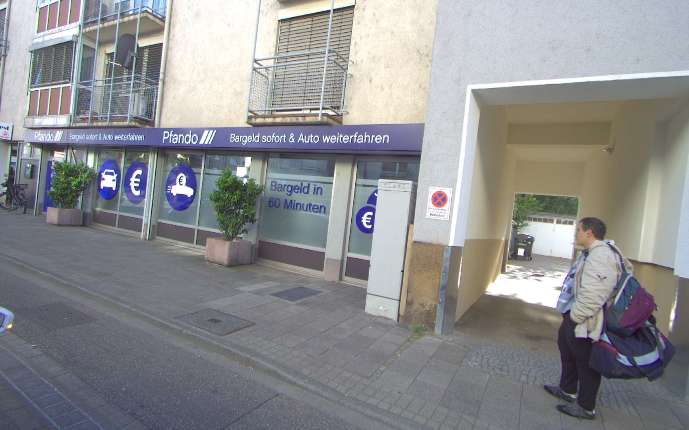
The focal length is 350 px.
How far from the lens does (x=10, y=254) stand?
647 cm

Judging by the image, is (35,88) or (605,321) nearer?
(605,321)

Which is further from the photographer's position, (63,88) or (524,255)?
(524,255)

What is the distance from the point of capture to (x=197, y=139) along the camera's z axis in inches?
324

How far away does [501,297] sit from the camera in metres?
7.80

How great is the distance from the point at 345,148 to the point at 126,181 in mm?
7624

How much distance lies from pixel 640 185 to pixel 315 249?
5.53 meters

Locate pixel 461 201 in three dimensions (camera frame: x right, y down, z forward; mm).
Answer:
(1486, -286, 4558)

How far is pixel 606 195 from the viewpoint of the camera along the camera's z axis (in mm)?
8007

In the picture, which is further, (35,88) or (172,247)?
(35,88)

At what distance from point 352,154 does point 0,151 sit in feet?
54.5

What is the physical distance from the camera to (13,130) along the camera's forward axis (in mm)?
13942

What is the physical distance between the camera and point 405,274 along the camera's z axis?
483 centimetres

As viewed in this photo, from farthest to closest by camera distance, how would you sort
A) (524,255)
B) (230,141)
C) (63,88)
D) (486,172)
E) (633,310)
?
(524,255) > (63,88) > (230,141) > (486,172) > (633,310)

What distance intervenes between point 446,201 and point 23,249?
8.19 meters

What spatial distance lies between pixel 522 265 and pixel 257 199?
47.8 ft

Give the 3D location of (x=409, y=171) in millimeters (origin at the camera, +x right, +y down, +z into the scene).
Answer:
(1545, -1236, 8572)

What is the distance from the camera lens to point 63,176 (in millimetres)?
10492

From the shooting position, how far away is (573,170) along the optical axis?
1269 cm

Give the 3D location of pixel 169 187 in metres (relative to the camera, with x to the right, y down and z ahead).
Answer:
(-4.73, -0.97, 9.51)

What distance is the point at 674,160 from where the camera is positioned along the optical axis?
4.43 m

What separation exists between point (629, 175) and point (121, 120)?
38.8ft

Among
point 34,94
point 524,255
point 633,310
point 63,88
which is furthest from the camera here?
point 524,255
